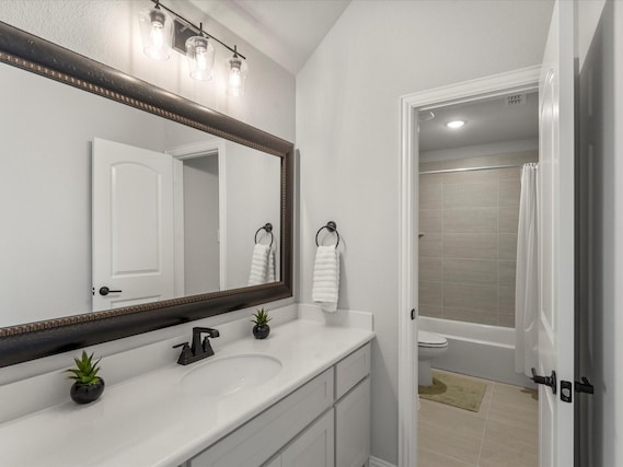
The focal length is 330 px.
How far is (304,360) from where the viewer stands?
1.40 m

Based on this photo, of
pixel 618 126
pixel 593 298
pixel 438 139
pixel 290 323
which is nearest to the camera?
pixel 618 126

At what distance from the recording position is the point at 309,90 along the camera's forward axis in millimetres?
2074

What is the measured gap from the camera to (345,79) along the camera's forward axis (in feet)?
6.33

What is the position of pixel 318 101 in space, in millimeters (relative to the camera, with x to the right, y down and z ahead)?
(44, -816, 2035)

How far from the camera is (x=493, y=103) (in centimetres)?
238

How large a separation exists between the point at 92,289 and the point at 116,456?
1.93ft

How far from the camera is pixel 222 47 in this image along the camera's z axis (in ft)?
5.41

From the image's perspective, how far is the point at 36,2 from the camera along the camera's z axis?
1.05 m

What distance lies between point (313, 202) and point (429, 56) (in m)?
1.01

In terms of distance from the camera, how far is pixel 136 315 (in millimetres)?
1278

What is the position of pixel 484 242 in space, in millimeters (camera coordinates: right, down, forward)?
(1815, 91, 3391)

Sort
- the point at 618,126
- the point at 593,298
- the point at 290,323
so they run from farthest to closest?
the point at 290,323, the point at 593,298, the point at 618,126

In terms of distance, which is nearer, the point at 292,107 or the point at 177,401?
the point at 177,401

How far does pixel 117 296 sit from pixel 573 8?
65.5 inches

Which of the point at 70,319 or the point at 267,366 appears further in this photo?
the point at 267,366

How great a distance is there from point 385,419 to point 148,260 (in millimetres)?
1464

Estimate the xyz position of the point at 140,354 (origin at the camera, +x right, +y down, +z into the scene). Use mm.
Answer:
(-645, 460, 1280)

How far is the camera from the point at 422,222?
3.82 meters

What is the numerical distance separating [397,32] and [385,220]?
1.01 m

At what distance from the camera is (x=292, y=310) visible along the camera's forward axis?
2.09 meters

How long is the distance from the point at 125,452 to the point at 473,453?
2.04m

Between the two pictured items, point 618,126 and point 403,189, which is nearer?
point 618,126
